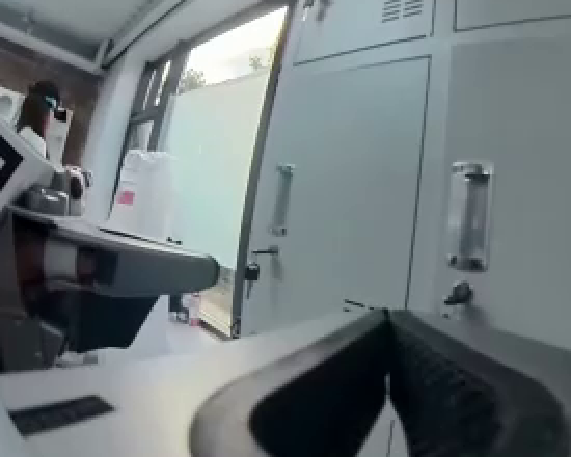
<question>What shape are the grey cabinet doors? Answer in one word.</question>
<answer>Rectangular</answer>
<question>what is distance of the spot at (121, 75) to the camera</question>
<answer>about 337.7 cm</answer>
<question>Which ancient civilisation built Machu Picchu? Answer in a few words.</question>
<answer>The Inca</answer>
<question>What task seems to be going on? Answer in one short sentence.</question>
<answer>The gripper is facing some grey cabinets, but it isn't clear what task is being done.</answer>
<question>depth of the door handle at (470, 217)</question>
<answer>about 27.8 cm</answer>
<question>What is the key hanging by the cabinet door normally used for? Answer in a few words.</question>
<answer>Locking and unlocking the door</answer>
<question>What's the as-the-crow-flies distance from the spot at (530, 293) to the door handle at (470, 217)?</question>
<answer>about 9.6 cm</answer>
<question>What depth would a depth sensor at the camera report for the spot at (503, 50)?</question>
<answer>about 24.8 cm</answer>
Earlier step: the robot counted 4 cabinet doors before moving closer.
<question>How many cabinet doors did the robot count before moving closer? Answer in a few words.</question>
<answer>4 cabinet doors</answer>
